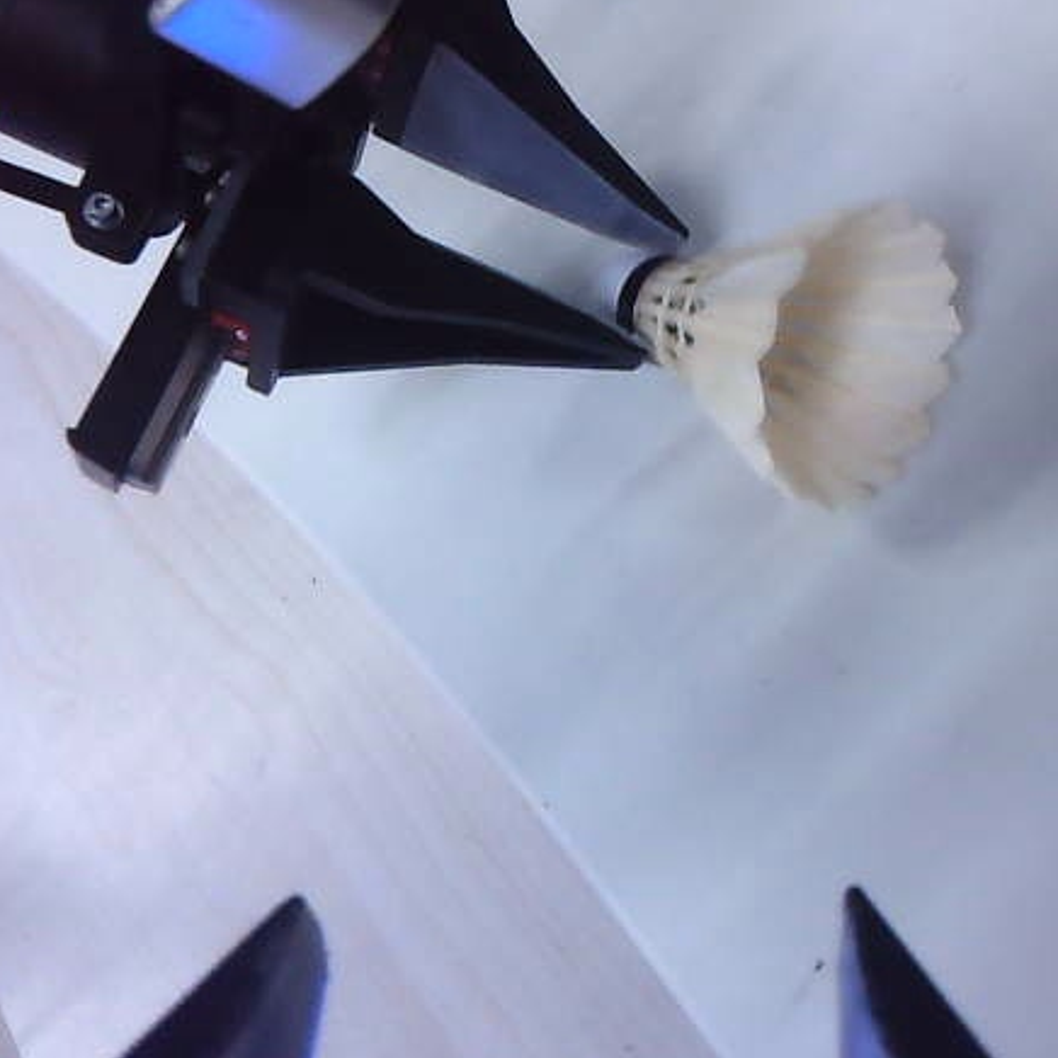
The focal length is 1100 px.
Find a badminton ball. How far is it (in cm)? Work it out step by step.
Location: (809, 336)
Endpoints: (697, 396), (960, 329)
Size in the image = √((960 - 697)² + (396 - 329)²) = 271 px
Physical size ≈ 5.9 cm
Depth = focal length · physical size / size in the image = 1100 · 5.9 / 271 = 23.9 cm
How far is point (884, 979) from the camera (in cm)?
8.7
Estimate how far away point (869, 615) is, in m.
0.23
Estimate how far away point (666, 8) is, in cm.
34.9
